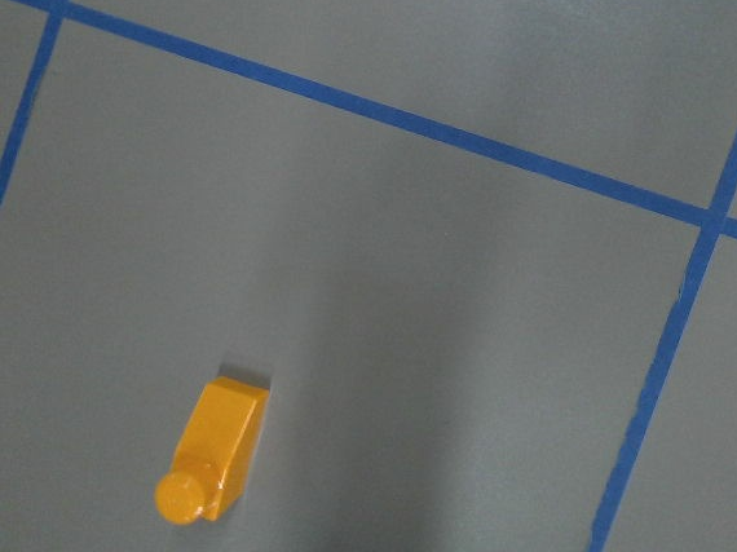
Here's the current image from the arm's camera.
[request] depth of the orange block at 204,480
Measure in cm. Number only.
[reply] 30.7
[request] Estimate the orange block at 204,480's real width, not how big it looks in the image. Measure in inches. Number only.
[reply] 1.7
